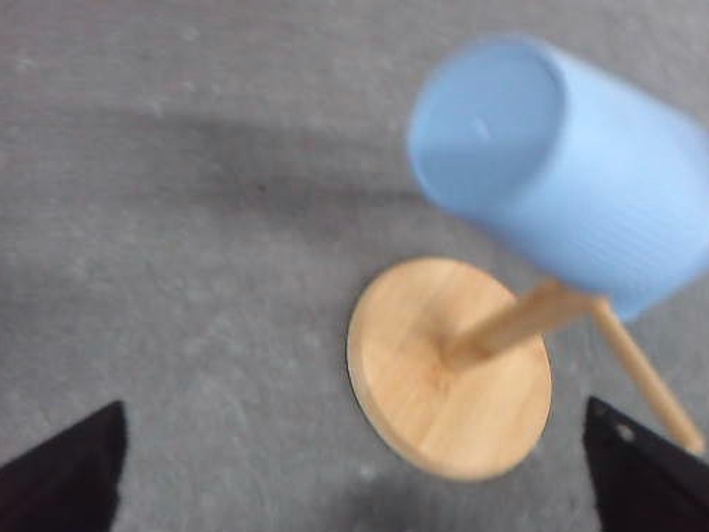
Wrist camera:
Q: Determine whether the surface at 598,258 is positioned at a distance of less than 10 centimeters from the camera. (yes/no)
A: No
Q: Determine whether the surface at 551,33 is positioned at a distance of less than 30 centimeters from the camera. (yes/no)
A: No
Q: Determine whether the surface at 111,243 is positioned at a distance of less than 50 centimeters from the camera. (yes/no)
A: Yes
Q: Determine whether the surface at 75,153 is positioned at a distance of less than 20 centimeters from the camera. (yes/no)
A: No
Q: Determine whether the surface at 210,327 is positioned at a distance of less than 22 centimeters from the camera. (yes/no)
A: No
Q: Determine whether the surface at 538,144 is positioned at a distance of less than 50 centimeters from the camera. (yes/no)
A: Yes
